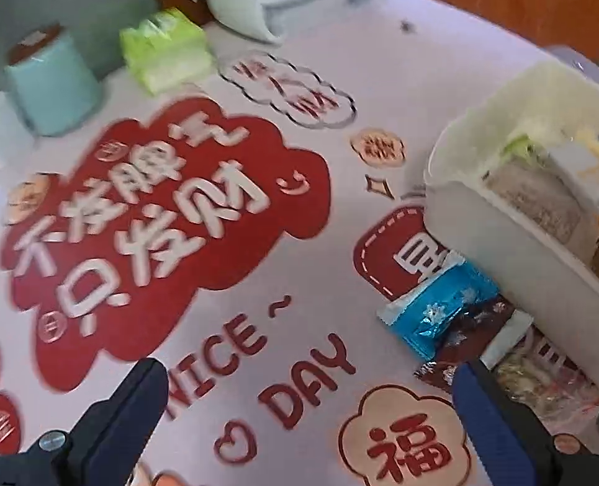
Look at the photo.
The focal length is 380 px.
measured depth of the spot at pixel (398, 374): 24.0 centimeters.
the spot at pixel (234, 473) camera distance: 21.1 centimeters.
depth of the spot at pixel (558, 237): 22.6 centimeters.
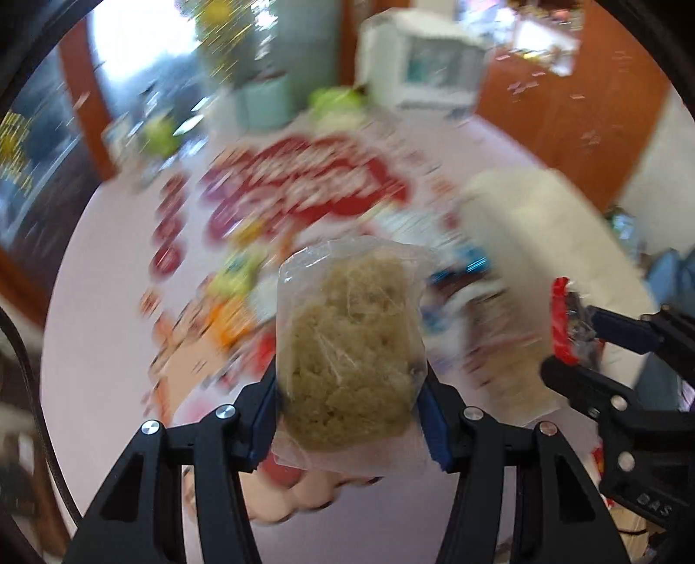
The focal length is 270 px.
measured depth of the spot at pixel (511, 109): 137.4 centimeters.
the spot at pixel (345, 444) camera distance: 9.2 centimeters.
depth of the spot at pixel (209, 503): 3.9 centimeters.
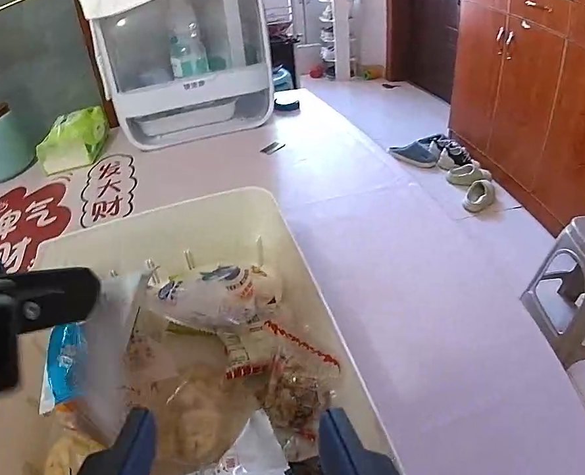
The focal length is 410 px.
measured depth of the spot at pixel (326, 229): 44.6 centimeters.
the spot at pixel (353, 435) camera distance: 9.9 centimeters.
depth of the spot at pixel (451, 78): 263.9 centimeters.
